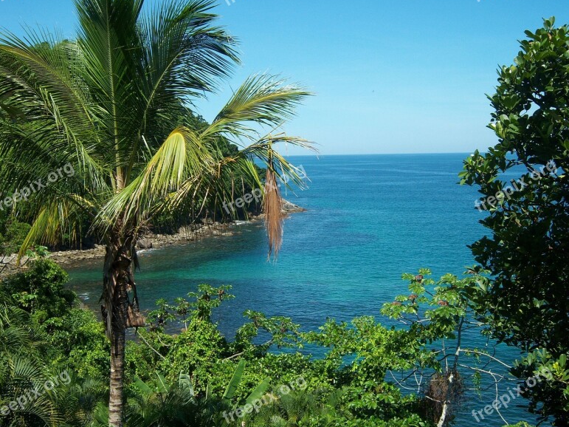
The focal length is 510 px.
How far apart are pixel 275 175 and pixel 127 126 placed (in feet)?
6.79

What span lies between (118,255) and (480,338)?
18.5 meters

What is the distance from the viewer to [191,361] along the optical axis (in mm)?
10845

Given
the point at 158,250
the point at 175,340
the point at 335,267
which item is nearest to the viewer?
the point at 175,340

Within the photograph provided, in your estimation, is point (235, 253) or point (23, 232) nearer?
point (23, 232)

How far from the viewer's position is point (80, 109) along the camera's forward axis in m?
5.94

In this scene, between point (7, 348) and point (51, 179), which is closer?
point (51, 179)

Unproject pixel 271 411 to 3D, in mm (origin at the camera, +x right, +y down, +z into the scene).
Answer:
(-244, 3623, 9422)

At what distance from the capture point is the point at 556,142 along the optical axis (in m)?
4.68

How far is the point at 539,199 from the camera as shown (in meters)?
4.89

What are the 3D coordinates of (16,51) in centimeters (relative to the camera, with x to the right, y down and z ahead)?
(-284, -172, 542)

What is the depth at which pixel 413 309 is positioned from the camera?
371 inches

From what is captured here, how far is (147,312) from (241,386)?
686 inches

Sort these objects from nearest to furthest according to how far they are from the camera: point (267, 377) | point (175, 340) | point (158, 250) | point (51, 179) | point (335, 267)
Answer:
point (51, 179) → point (267, 377) → point (175, 340) → point (335, 267) → point (158, 250)

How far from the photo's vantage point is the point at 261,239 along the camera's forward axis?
4841 centimetres

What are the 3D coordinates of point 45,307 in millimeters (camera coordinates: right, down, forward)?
(-6438, 2533, 13794)

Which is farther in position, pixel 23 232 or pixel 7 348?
pixel 23 232

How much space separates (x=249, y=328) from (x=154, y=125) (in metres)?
7.02

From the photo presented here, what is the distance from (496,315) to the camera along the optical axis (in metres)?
5.13

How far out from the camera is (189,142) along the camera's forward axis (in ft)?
16.2

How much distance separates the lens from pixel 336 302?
28309 mm

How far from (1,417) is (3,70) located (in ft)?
14.2

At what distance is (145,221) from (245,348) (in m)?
6.45
